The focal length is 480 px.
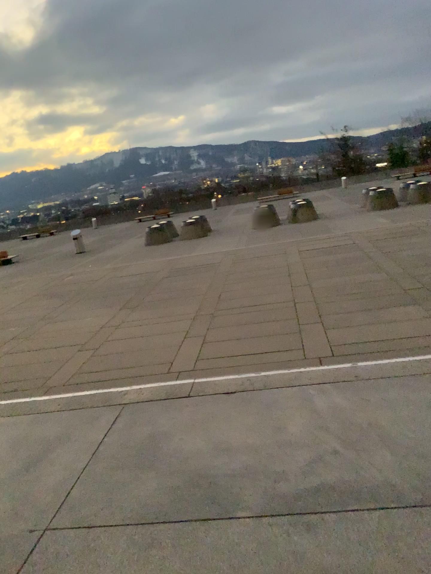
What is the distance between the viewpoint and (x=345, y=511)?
2.22m

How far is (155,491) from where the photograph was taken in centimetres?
261

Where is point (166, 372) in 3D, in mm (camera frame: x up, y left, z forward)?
(-869, 459, 4527)

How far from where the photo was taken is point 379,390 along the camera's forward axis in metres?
3.33

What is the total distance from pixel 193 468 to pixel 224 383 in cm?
118

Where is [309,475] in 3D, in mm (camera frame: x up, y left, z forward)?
(-1027, -502, 2516)

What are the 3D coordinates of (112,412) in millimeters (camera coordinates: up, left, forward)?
(-1009, 781, 3648)

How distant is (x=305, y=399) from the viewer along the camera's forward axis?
11.1 ft

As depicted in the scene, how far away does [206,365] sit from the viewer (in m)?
4.52

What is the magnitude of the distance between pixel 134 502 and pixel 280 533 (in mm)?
821

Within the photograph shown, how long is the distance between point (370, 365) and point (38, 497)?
2.43 meters

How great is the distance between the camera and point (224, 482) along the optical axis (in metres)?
2.59

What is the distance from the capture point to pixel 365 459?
8.43 feet

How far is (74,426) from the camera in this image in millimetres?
3520

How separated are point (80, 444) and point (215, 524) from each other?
1334 mm

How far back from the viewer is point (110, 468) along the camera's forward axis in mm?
2898
